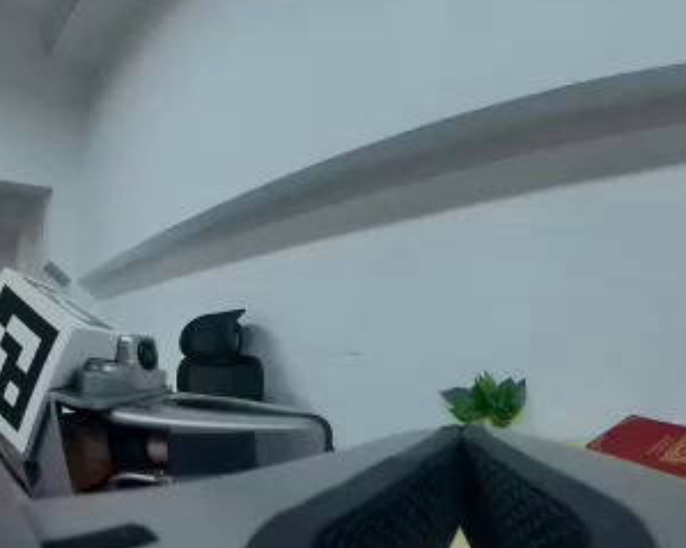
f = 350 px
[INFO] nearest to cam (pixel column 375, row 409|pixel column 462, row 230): Pixel column 462, row 230.
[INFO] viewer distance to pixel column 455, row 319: 0.827 meters.
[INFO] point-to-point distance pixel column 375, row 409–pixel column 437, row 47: 0.965 meters.
